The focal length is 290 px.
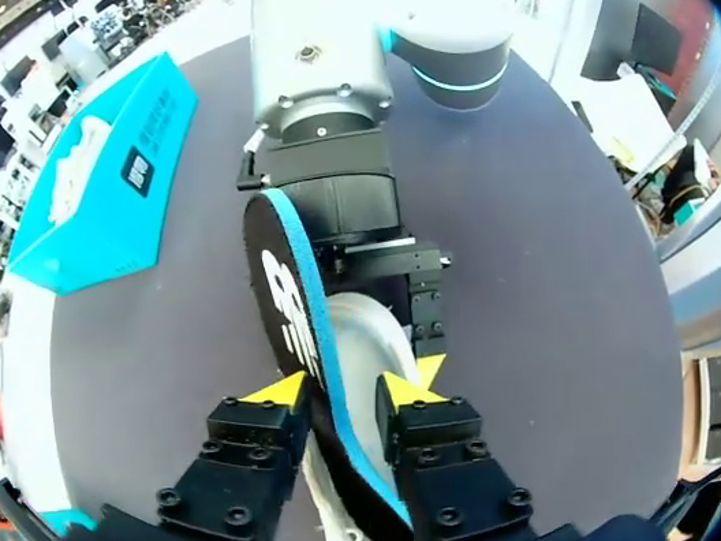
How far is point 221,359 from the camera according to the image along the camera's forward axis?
9.89 inches

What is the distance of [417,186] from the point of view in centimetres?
29.6

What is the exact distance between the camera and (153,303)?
28.1cm

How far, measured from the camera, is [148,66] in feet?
1.034

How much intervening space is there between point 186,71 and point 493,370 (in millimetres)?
867

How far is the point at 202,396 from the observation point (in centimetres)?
23.9

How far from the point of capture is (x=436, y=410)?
84mm

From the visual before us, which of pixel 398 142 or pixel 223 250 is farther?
pixel 398 142

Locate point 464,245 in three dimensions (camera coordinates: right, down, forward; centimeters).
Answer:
(10.1, -2.4, 26.7)

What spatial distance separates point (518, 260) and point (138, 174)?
450 mm

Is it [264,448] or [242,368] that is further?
[242,368]

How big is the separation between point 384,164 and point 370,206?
25mm

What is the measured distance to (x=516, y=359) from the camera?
0.732 ft

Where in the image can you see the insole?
[301,340]

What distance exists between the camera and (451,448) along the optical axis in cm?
6.9

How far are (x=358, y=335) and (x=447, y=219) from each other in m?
0.168

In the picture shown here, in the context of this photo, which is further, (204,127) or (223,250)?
(204,127)

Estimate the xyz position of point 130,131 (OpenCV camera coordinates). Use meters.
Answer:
(-0.291, -0.176, 0.249)
